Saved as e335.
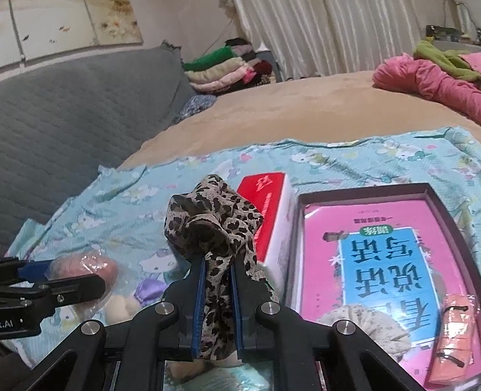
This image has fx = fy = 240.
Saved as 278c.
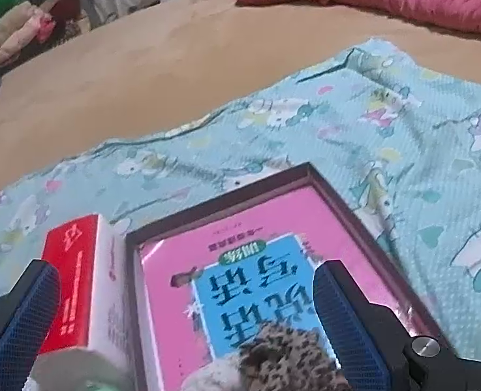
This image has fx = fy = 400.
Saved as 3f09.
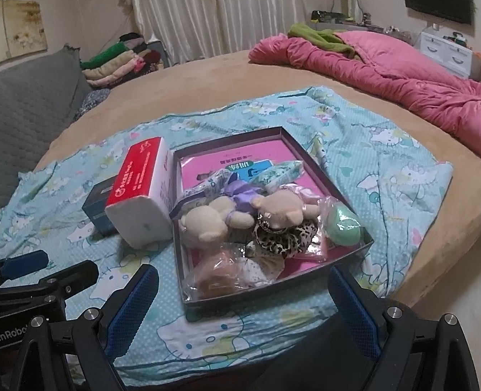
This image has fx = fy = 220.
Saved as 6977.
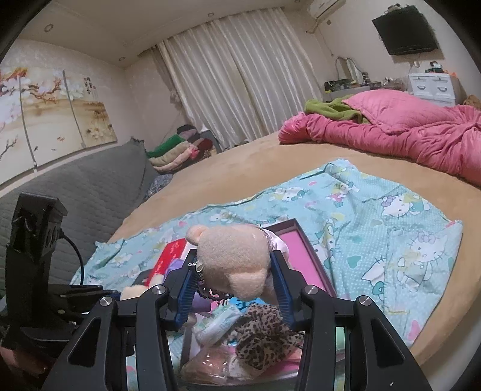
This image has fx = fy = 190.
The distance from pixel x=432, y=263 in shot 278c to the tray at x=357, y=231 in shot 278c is 8 cm.
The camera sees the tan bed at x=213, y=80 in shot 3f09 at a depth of 92 cm.
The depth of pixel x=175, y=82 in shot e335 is 157 cm.
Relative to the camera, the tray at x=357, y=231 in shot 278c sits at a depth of 38 cm.
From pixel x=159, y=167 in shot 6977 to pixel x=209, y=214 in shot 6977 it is 156 cm.
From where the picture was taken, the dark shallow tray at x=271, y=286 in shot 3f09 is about 21 cm away.
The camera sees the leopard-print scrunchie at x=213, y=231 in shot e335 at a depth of 11 cm.
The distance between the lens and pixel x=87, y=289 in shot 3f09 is 26 cm.
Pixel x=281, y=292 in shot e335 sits 24 cm from the camera.
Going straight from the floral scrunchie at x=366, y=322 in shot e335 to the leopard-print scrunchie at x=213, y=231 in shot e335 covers 18 cm.
